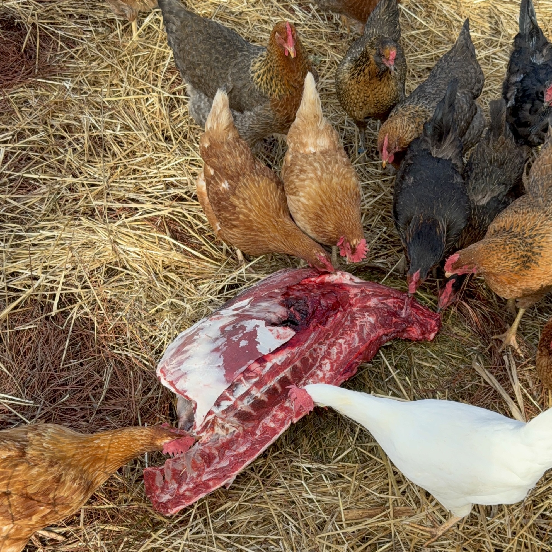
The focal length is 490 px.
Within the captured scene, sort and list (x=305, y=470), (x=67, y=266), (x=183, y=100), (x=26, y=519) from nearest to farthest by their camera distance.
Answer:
1. (x=26, y=519)
2. (x=305, y=470)
3. (x=67, y=266)
4. (x=183, y=100)

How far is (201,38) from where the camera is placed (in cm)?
373

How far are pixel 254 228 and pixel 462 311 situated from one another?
148 cm

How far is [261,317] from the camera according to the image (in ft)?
9.06

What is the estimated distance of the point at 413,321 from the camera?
2.95 m

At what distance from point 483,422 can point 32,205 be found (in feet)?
10.9

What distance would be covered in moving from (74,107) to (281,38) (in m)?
1.84

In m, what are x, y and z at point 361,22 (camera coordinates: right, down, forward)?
(0.78, -2.30, 4.47)

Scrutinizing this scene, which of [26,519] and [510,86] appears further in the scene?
[510,86]

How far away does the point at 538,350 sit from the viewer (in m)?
2.90

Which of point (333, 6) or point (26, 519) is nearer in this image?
point (26, 519)

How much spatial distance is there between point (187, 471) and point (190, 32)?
3.08 meters

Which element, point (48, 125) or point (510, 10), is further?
point (510, 10)

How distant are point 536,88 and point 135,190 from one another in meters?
3.08

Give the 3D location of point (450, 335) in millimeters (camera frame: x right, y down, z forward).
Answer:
(1117, 382, 3150)

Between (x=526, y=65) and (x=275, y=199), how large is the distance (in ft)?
7.30

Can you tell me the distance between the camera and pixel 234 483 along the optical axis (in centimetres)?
274

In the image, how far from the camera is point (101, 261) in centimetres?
347

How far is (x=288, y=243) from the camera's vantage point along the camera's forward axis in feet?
10.3

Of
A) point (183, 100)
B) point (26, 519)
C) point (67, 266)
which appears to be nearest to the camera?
point (26, 519)

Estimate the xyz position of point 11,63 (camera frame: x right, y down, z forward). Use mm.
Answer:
(-2251, -1812, 4207)

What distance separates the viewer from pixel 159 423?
113 inches

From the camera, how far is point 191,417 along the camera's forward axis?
275cm
